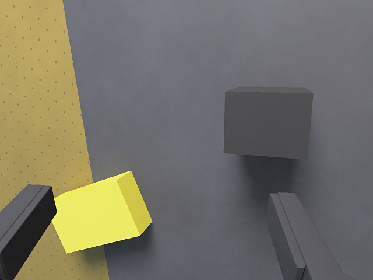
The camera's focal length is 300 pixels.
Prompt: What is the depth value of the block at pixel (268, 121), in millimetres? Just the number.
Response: 186

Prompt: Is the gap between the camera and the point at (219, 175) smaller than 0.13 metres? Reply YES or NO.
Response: NO

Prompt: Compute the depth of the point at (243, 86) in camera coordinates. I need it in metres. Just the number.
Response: 0.247

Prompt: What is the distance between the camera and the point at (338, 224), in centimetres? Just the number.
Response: 24.9

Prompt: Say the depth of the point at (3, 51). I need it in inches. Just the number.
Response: 12.4

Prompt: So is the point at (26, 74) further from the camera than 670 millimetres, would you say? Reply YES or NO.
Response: NO

